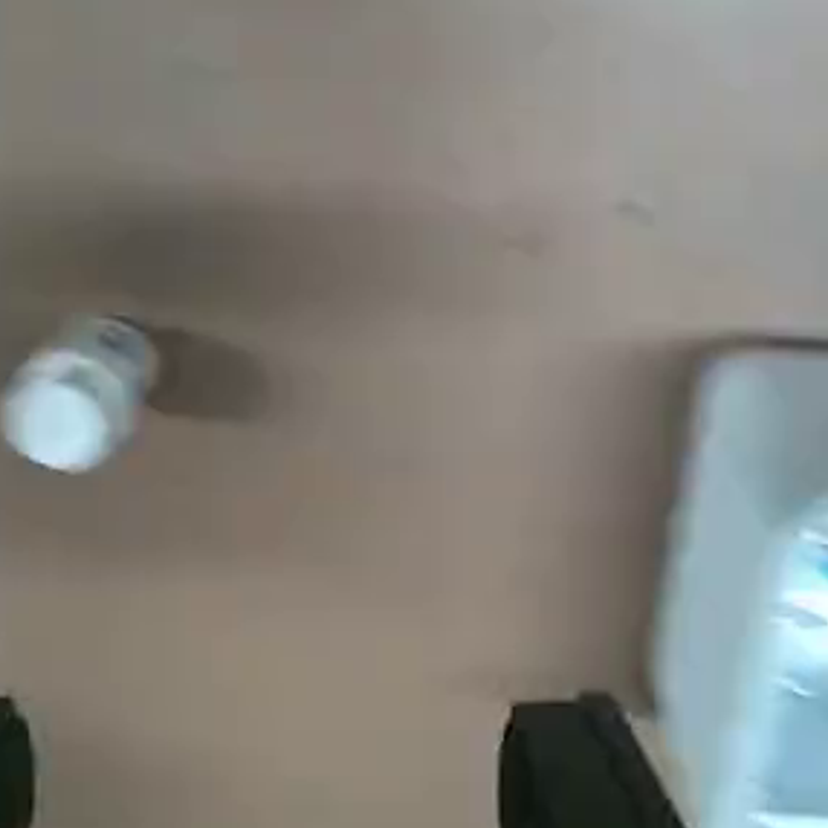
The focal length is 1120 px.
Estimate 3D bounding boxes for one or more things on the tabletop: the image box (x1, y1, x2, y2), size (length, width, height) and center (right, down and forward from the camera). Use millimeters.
1. small white bottle: [0, 316, 159, 472]; [38, 30, 60]; [-105, -10, 358] mm

